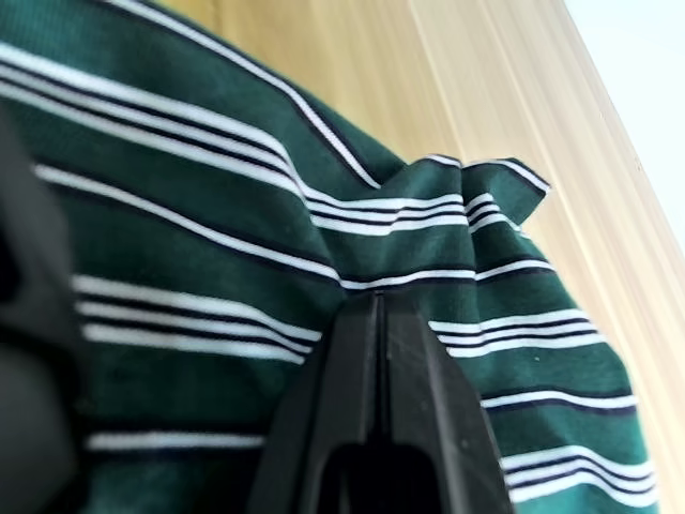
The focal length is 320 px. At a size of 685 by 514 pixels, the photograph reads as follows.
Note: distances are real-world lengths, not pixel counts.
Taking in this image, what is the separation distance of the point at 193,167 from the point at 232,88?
26 millimetres

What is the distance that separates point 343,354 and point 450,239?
0.066m

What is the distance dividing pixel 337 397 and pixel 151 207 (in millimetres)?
64

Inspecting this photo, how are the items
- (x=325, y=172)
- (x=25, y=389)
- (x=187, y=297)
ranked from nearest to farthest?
(x=25, y=389) < (x=187, y=297) < (x=325, y=172)

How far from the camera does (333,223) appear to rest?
0.339 feet

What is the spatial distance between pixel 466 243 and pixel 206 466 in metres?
0.100

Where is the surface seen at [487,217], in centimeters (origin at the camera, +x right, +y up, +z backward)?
(5.2, 2.2, -12.6)

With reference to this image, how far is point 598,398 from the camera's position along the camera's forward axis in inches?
4.27

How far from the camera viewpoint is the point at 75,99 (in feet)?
0.257

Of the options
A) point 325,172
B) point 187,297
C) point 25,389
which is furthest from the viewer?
point 325,172

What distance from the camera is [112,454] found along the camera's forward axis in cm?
6.8

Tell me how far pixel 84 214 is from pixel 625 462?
0.172 m

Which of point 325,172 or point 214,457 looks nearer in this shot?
point 214,457

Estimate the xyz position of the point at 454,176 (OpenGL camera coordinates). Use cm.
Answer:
(3.9, 3.8, -12.4)

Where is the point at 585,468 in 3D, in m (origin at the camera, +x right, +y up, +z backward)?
(0.073, -0.060, -0.101)

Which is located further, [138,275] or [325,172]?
[325,172]

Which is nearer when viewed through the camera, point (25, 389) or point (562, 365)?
point (25, 389)

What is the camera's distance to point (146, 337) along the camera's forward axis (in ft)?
0.252

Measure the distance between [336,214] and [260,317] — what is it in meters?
0.042

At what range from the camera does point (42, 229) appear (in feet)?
0.227

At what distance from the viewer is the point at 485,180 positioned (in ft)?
0.436

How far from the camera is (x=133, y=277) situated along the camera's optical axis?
0.256ft

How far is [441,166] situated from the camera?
123 mm
